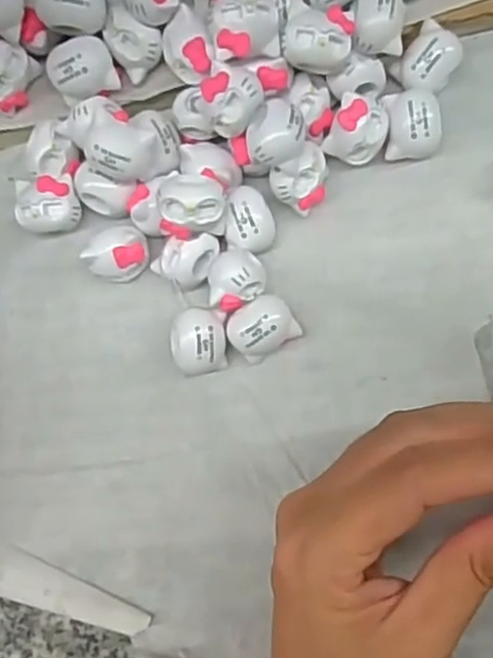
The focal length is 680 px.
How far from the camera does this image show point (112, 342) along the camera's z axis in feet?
0.91

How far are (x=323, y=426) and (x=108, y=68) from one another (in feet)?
0.53

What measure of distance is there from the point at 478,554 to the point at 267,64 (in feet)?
0.61

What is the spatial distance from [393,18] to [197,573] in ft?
0.72

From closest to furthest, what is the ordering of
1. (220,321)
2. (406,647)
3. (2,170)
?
1. (406,647)
2. (220,321)
3. (2,170)

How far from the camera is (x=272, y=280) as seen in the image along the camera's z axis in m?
0.27

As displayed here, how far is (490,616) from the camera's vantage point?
0.24 metres

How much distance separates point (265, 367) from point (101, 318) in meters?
0.07

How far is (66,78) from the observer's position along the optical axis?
10.44 inches

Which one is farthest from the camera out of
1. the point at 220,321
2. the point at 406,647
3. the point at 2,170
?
the point at 2,170

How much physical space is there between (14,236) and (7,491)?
105 mm

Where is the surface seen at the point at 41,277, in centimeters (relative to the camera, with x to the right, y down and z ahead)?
(-8.5, -2.1, 28.5)

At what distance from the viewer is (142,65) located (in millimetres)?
268

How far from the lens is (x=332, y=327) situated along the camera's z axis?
26.7cm

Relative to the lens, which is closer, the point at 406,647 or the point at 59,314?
the point at 406,647

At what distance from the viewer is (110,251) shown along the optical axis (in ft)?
0.87

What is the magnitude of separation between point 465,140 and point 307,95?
0.07 metres

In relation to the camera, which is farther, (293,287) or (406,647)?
(293,287)

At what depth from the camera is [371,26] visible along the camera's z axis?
0.836 ft

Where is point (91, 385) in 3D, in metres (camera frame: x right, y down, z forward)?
(-0.063, 0.023, 0.275)

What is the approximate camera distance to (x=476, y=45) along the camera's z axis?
282 mm

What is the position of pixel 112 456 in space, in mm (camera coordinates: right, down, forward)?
(-53, 51, 268)
